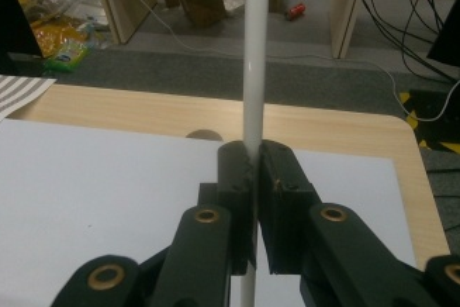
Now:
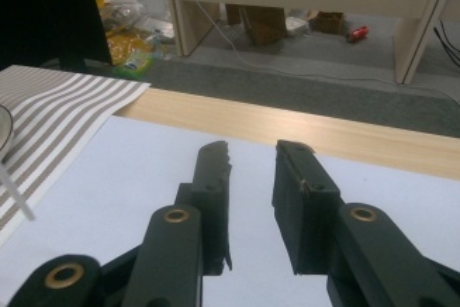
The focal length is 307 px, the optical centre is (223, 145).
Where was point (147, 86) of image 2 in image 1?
[51, 82]
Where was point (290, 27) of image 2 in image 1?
[229, 7]
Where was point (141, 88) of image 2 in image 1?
[44, 85]
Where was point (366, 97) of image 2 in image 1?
[305, 74]
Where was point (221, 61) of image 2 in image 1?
[161, 46]
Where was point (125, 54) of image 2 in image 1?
[57, 45]
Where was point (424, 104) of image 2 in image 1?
[358, 77]
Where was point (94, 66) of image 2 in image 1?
[22, 61]
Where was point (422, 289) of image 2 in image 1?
on the gripper
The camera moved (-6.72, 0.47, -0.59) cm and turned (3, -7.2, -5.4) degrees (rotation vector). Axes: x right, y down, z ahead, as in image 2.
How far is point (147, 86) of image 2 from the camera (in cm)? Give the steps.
In image 1: (51, 82)
Lens distortion: small
With the camera's turn undone = (51, 82) rotated by (-3, 7.2, 5.4) degrees = (105, 89)
Parallax in x = 105 - 147 = -42 px
Pixels from centre = 105 - 223 = -118 px
Depth = (focal length * move right - pixels from centre * move ahead) / parallax = (307 * (-6.72) - (-118) * (-0.59)) / (-42) = (-2063.04 - 69.62) / (-42) = -2132.66 / (-42) = 50.8 cm
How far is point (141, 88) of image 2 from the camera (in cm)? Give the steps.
In image 1: (44, 85)
Lens distortion: small
With the camera's turn undone = (44, 85) rotated by (-3, 7.2, 5.4) degrees = (99, 91)
Parallax in x = 99 - 141 = -42 px
Pixels from centre = 99 - 223 = -124 px
Depth = (focal length * move right - pixels from centre * move ahead) / parallax = (307 * (-6.72) - (-124) * (-0.59)) / (-42) = (-2063.04 - 73.16) / (-42) = -2136.2 / (-42) = 50.9 cm
